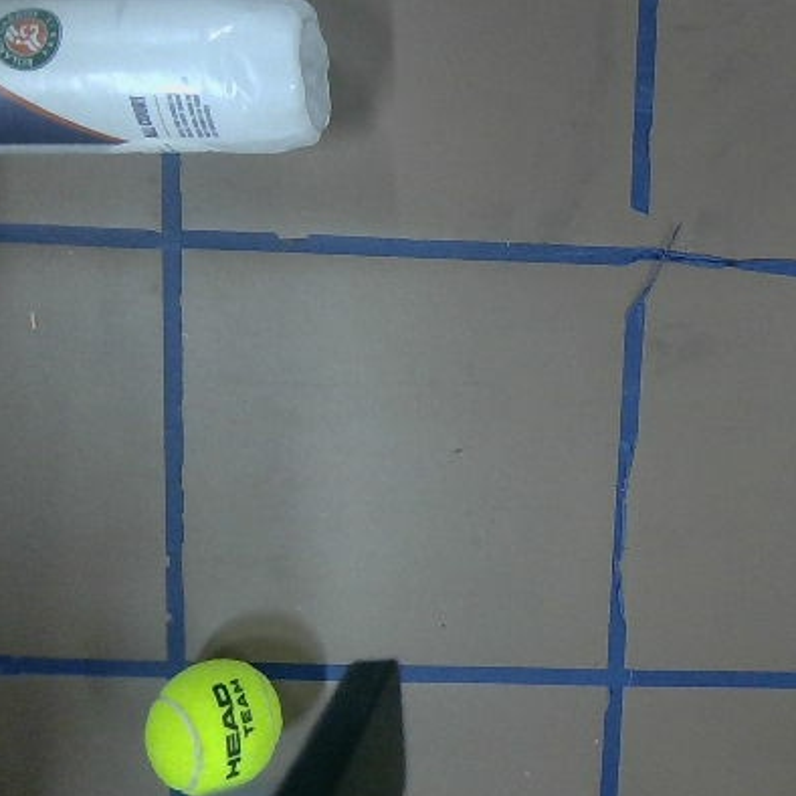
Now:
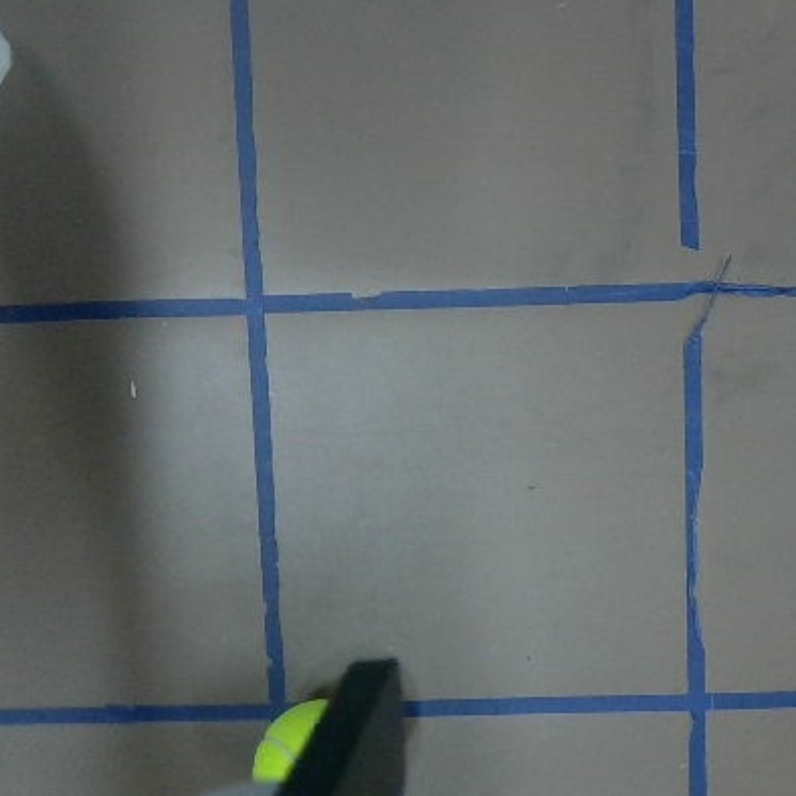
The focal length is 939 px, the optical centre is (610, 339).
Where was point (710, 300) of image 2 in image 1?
[656, 267]
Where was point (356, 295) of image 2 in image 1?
[282, 236]
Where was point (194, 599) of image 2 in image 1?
[91, 547]
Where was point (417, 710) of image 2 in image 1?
[323, 674]
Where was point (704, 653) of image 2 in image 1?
[625, 628]
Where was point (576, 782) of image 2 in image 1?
[486, 754]
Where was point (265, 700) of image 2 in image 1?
[162, 657]
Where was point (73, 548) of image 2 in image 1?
out of view
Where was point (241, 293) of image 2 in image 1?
[157, 226]
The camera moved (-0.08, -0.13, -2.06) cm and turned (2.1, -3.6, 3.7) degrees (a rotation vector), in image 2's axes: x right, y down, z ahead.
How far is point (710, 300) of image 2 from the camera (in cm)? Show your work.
Match in image 1: (656, 267)
Lens distortion: small
With the camera's turn undone = (656, 267) rotated by (-2.1, 3.6, -3.7) degrees = (712, 297)
Disparity in y = 297 - 300 = -3 px, too small to triangulate
Depth by eye ~ 52.4 cm
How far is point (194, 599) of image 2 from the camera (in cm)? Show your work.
Match in image 1: (91, 547)
Lens distortion: small
With the camera's turn undone = (91, 547) rotated by (-2.1, 3.6, -3.7) degrees = (176, 607)
Disparity in x = 176 - 194 = -18 px
Pixels from centre = 176 - 610 = -434 px
Depth = (focal length * move right - pixels from centre * move ahead) / disparity = (939 * (-0.08) - (-434) * (-2.06)) / (-18) = (-75.12 - 894.04) / (-18) = -969.16 / (-18) = 53.8 cm
